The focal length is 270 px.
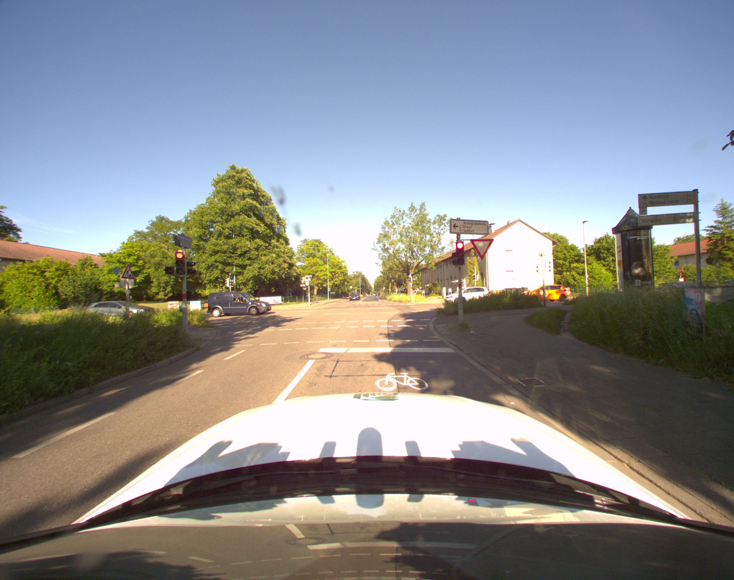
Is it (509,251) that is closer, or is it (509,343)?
(509,343)

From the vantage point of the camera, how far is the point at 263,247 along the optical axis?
3083 cm

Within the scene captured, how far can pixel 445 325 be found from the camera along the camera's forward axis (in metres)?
11.0

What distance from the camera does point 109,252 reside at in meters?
31.8

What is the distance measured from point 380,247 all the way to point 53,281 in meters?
39.4

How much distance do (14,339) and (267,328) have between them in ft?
23.1

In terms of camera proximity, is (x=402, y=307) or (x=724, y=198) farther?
(x=724, y=198)

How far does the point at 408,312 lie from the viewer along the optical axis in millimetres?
17903

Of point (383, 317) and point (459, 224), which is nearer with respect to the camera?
point (459, 224)

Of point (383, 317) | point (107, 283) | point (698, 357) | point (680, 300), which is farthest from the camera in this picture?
point (107, 283)

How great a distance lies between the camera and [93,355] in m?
5.12

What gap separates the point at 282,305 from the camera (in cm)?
3245

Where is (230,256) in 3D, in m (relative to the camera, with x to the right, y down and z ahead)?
(-15.29, -3.43, 29.58)

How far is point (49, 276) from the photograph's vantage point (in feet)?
103

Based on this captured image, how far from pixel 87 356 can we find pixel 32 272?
4124 cm

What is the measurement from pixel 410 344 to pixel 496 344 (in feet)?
7.18

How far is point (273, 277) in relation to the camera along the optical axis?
2971cm

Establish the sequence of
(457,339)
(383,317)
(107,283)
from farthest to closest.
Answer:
(107,283) > (383,317) > (457,339)

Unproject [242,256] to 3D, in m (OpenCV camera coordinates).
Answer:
(-14.82, -3.59, 31.49)

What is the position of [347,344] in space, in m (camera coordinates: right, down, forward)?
(-0.68, 1.53, 7.56)

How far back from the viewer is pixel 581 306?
25.0 feet

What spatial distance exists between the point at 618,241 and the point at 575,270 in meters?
21.1

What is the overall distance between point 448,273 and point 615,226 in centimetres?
3592
